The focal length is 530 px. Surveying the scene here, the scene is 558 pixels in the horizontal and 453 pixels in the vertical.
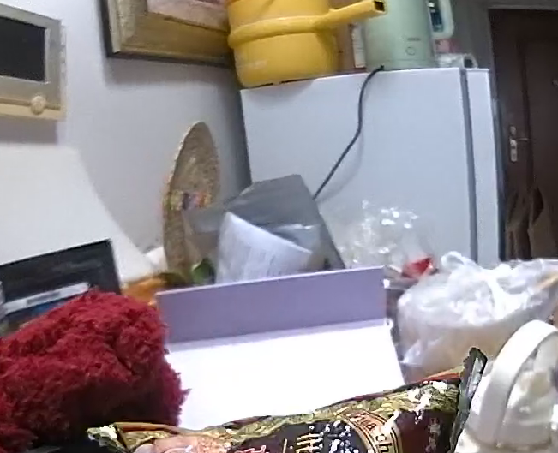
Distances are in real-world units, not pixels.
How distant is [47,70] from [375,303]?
1.740 feet

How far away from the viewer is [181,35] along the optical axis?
0.95m

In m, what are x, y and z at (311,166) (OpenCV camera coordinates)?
(0.065, -0.124, 1.078)

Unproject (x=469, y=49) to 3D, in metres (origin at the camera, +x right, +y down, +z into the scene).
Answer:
(1.306, -1.310, 3.438)

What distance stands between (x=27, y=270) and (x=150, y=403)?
1.131 feet

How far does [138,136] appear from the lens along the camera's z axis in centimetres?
89.7

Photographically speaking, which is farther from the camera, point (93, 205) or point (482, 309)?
point (93, 205)

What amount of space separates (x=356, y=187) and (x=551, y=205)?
3000 millimetres

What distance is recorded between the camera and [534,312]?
44.7 cm

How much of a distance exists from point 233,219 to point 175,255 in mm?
108

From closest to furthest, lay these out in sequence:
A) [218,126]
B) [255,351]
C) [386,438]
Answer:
1. [386,438]
2. [255,351]
3. [218,126]

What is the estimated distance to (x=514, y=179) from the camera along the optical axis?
3.55 meters

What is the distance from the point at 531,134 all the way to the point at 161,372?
3.83m

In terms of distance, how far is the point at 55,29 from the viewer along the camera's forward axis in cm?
67.5

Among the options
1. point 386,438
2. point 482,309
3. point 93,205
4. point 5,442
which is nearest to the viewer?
point 386,438

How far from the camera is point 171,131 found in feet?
3.28

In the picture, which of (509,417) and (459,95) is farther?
(459,95)

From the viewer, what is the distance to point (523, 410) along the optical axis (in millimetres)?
321

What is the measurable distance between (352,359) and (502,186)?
689 mm

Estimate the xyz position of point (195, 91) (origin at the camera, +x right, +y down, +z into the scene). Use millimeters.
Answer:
(-173, -291, 1087)

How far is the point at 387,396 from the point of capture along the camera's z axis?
103mm

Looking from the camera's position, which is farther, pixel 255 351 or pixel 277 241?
pixel 277 241

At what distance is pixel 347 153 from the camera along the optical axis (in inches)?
41.23
